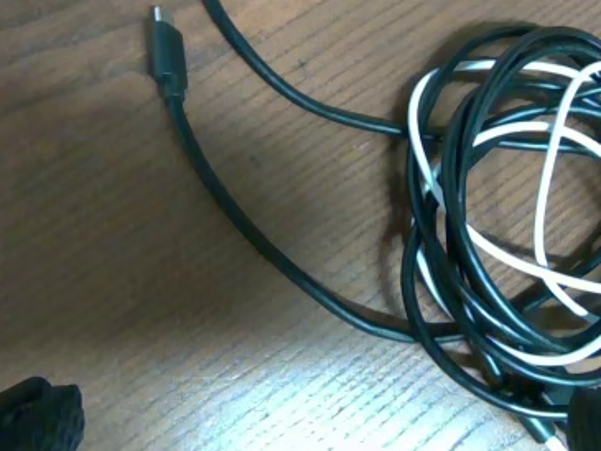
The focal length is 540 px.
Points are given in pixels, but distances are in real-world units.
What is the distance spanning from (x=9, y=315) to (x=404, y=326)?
123 millimetres

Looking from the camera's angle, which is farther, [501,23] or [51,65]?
[501,23]

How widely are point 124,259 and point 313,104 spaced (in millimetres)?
80

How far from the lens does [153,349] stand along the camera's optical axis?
16.7 cm

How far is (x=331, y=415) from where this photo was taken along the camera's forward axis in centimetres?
17.3

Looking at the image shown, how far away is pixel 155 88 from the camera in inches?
6.98

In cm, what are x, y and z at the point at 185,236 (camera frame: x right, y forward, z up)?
(-3.6, 17.3, -0.3)

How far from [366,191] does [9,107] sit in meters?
0.117

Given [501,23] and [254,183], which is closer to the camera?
[254,183]

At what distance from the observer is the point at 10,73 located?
6.70 inches

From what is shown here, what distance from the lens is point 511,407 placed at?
6.48 inches

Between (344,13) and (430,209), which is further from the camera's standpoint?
(344,13)

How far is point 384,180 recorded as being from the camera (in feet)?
0.613

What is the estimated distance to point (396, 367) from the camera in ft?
0.587

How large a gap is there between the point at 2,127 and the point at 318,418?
0.134m

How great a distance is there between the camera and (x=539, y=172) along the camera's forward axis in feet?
0.649

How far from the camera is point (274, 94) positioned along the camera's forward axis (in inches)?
7.24

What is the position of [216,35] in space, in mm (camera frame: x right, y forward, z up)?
(-28, 183, 65)

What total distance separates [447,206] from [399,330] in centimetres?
4.5

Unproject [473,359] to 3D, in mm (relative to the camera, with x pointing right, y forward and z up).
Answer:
(60, 184, -47)

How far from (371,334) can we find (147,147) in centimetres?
9.6
